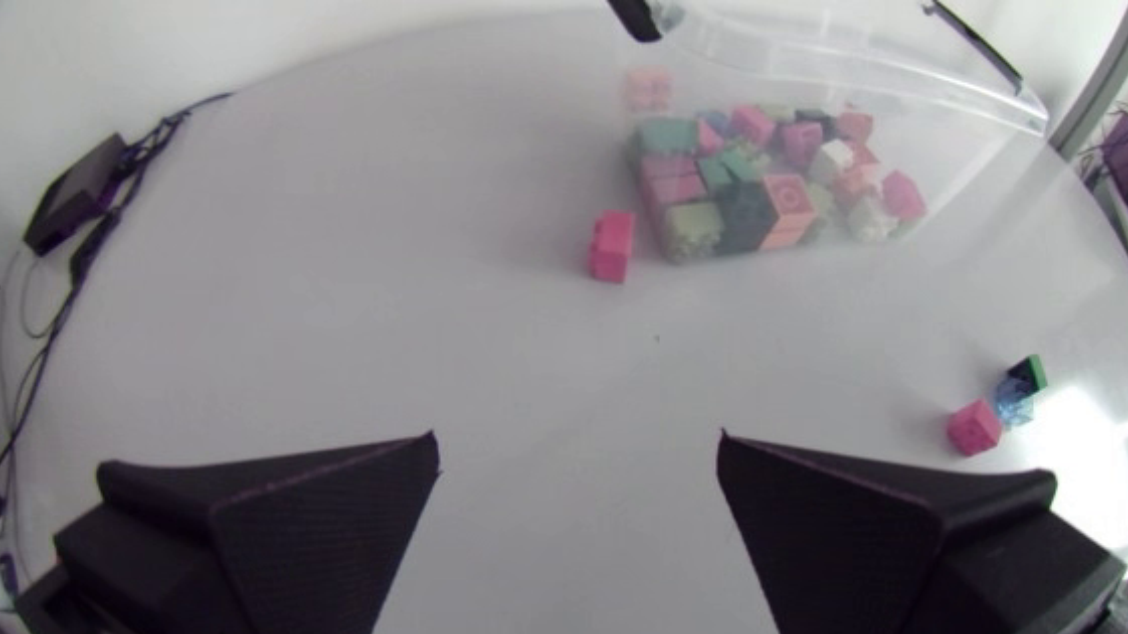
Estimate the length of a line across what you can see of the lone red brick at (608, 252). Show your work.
True span ≈ 4.3 cm
Edge pixels: (604, 280), (616, 210)
Span in pixels = √((616 - 604)² + (280 - 210)²) = 71 px
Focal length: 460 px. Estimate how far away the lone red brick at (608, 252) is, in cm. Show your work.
Depth = focal length · true span / span in pixels = 460 · 4.3 / 71 = 27.9 cm
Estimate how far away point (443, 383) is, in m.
0.254
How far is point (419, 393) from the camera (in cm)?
25.1
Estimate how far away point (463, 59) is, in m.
0.412
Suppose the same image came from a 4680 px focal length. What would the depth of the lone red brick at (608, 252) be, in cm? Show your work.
Depth = focal length · true span / span in pixels = 4680 · 4.3 / 71 = 283.4 cm
